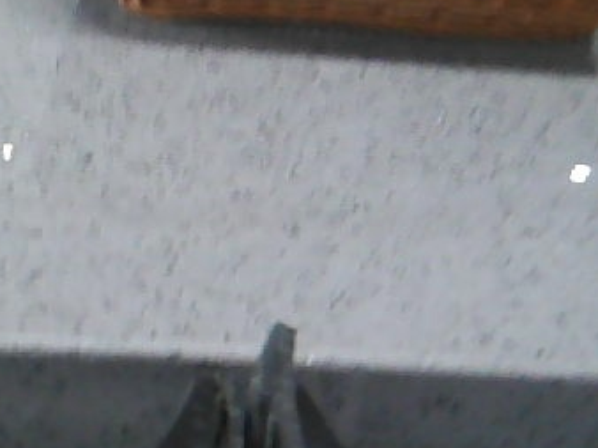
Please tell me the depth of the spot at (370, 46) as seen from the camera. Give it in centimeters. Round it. 30 cm
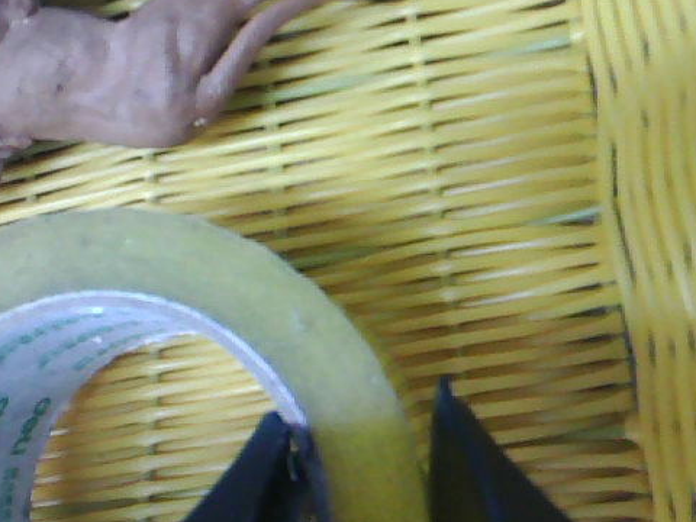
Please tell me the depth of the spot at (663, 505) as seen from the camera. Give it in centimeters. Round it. 14 cm
